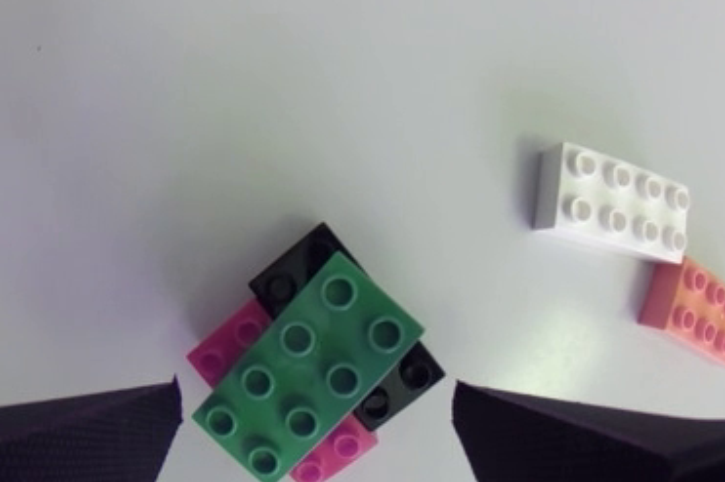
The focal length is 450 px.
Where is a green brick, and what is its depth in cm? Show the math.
Position in the image: (342, 334)
Endpoints: (265, 334), (349, 411)
Apparent size = sqrt((349 - 265)^2 + (411 - 334)^2) = 114 px
Physical size ≈ 3.0 cm
Distance = focal length * physical size / apparent size = 450 * 3.0 / 114 = 11.8 cm
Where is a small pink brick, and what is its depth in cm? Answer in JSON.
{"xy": [350, 440], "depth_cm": 13.7}
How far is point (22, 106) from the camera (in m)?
0.16
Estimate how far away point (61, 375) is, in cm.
16.3
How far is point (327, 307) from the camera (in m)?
0.12
